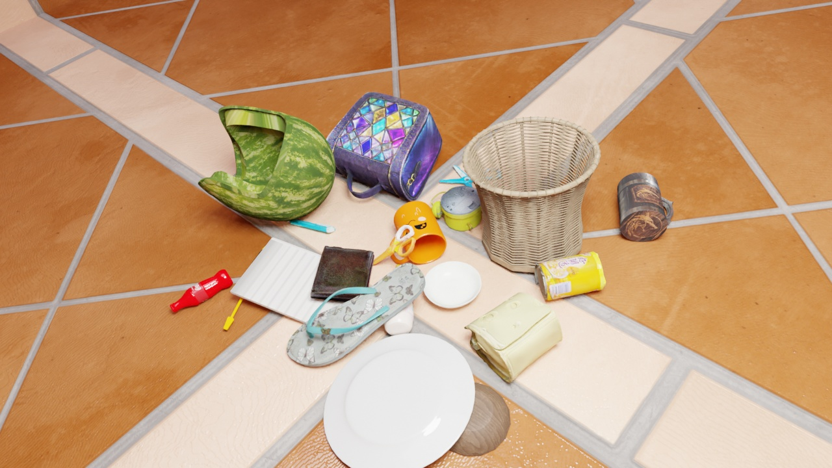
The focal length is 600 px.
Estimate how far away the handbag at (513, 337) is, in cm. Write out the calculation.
Opposite edges: (483, 360), (549, 306)
Actual span ≈ 13.5 cm
Span in pixels = √((549 - 483)² + (360 - 306)²) = 85 px
Depth = focal length · actual span / span in pixels = 600 · 13.5 / 85 = 95.3 cm
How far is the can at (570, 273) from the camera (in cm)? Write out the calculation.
Opposite edges: (536, 282), (603, 268)
Actual span ≈ 11.5 cm
Span in pixels = √((603 - 536)² + (282 - 268)²) = 68 px
Depth = focal length · actual span / span in pixels = 600 · 11.5 / 68 = 101.5 cm
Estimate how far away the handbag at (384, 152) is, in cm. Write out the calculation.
Opposite edges: (326, 140), (441, 140)
Actual span ≈ 24.5 cm
Span in pixels = 441 - 326 = 115 px
Depth = focal length · actual span / span in pixels = 600 · 24.5 / 115 = 127.8 cm
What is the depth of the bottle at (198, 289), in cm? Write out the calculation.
Opposite edges: (170, 309), (230, 276)
Actual span ≈ 13.0 cm
Span in pixels = √((230 - 170)² + (309 - 276)²) = 68 px
Depth = focal length · actual span / span in pixels = 600 · 13.0 / 68 = 114.7 cm
